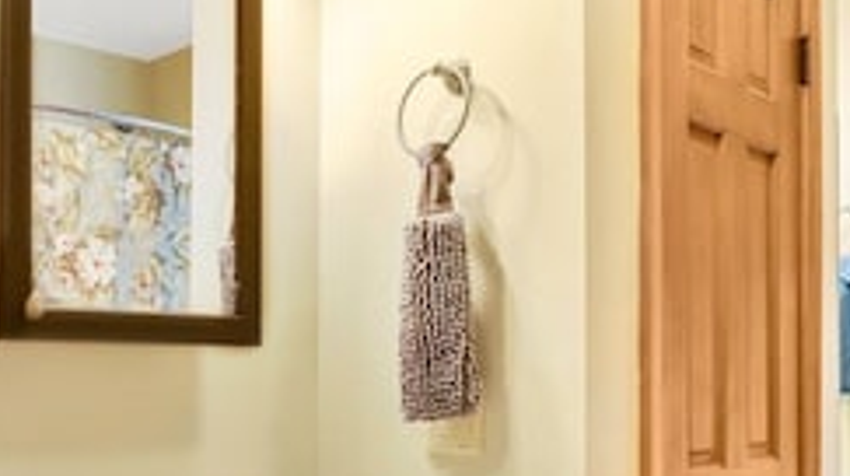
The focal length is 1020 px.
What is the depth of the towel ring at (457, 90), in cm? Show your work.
Endpoints: (440, 61), (440, 154)
Actual span ≈ 15.4 cm
Apparent span = 154 − 61 = 93 px
Depth = focal length × actual span / apparent span = 1020 × 15.4 / 93 = 168.9 cm
